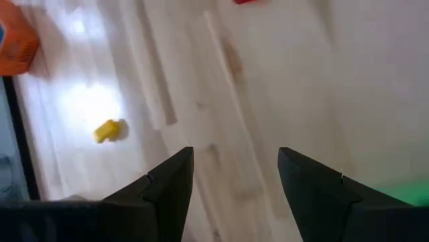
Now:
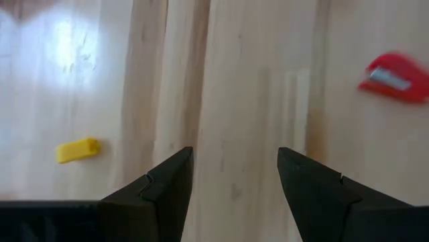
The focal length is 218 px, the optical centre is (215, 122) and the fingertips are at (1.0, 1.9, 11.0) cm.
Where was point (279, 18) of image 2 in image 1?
out of view
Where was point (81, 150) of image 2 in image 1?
[107, 130]
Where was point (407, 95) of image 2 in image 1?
out of view
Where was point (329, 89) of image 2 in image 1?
[226, 16]
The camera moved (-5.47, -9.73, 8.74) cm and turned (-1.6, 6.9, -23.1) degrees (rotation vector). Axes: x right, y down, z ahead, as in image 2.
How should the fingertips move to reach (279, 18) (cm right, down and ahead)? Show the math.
In image 1: out of view, so can't triangulate
Depth by eye ≈ 17.5 cm
Right of the camera = (x - centre x) · depth / focal length = (279 - 215) · 17.5 / 218 = 5.1 cm
Down from the camera = (y - centre y) · depth / focal length = (18 - 122) · 17.5 / 218 = -8.3 cm
From the fingertips = (right, down, depth) - fingertips = (5.1, -8.3, 17.5) - (1.0, 1.9, 11.0) = (4.1, -10.2, 6.5) cm
Would closing now pinch that exact spot? no
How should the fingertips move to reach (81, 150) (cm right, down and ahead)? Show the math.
In image 1: (107, 130)
Lens distortion: small
Corrected for the turn = (107, 130) rotated by (1.6, -6.9, 23.1) degrees = (80, 73)
Parallax in y = 73 - 150 = -77 px
Pixels from centre = 73 - 122 = -49 px
Depth = (focal length · move down - pixels from centre · move ahead) / parallax = (218 · (-9.73) - (-49) · 8.74) / (-77) = (-2121.14 - (-428.26)) / (-77) = -1692.88 / (-77) = 22.0 cm
Right of the camera ≈ -13.8 cm
Down from the camera ≈ 2.8 cm
From the fingertips = (right, down, depth) - fingertips = (-13.8, 2.8, 22.0) - (1.0, 1.9, 11.0) = (-14.8, 0.9, 11.0) cm
Would closing now pinch that exact spot? no
